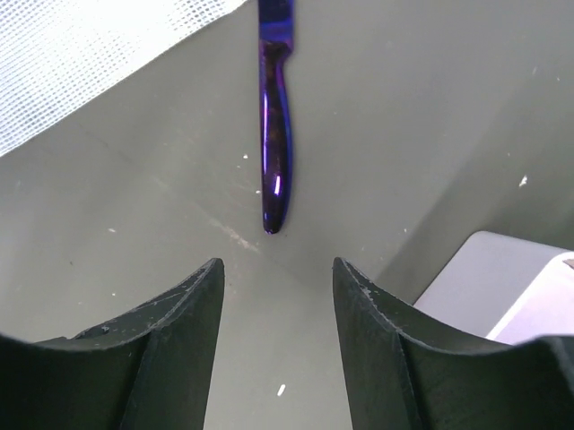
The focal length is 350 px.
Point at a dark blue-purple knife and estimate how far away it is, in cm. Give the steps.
Position in the image: (278, 107)
Edge pixels: (260, 116), (289, 116)
Size in the image = 289 − 260 = 29 px
Real size ≈ 1.6 cm
Depth = focal length × real size / size in the image = 350 × 1.6 / 29 = 19.3 cm
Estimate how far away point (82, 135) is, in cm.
20.6
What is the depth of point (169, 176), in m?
0.205
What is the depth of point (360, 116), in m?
0.195
